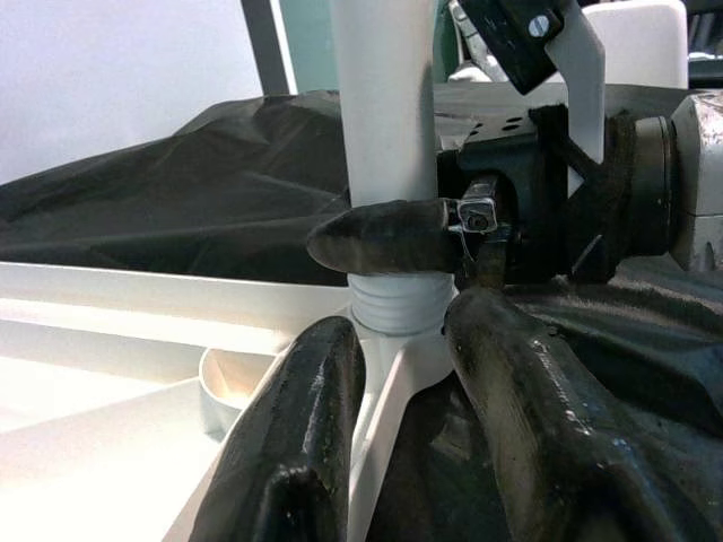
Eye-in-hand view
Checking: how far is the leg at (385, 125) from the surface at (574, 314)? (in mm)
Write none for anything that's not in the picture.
Straight line: 136 mm.
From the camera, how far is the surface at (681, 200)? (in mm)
Around 143 mm.
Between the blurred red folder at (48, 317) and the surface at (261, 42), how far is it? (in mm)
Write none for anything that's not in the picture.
none
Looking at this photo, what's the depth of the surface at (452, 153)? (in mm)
It's roughly 176 mm from the lens.
